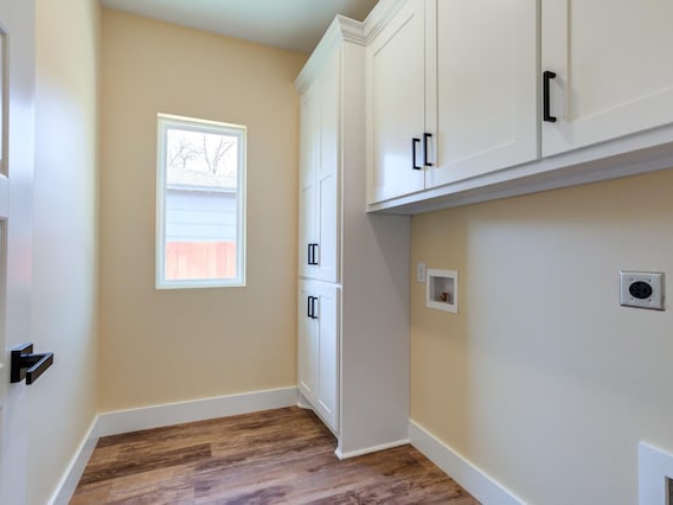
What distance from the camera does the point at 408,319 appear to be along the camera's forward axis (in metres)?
2.26

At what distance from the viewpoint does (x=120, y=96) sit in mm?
2445

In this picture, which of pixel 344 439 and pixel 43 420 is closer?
pixel 43 420

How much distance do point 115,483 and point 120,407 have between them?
66 cm

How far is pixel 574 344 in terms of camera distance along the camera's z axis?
4.46 ft

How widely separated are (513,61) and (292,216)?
6.63 feet

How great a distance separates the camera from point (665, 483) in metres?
1.08

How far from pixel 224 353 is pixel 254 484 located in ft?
3.40

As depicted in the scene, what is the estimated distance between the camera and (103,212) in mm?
2400

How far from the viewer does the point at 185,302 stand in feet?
8.55

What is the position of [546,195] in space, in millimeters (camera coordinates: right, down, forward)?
(891, -244, 1476)

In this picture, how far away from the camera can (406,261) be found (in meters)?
2.25

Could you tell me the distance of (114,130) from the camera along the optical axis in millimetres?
2429

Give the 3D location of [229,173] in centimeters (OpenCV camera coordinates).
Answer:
(-87, -64, 283)

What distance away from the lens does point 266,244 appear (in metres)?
2.84

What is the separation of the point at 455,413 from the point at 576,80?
1656mm

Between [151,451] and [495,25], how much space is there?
9.44 ft

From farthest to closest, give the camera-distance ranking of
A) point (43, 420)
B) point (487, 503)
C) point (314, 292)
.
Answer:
point (314, 292)
point (487, 503)
point (43, 420)

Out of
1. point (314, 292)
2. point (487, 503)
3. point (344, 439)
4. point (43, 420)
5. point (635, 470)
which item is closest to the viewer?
point (635, 470)

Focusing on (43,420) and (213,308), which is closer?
(43,420)

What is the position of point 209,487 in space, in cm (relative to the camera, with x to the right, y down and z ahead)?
(-68, 125, 185)

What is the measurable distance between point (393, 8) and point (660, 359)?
191 cm

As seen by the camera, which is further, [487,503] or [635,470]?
[487,503]
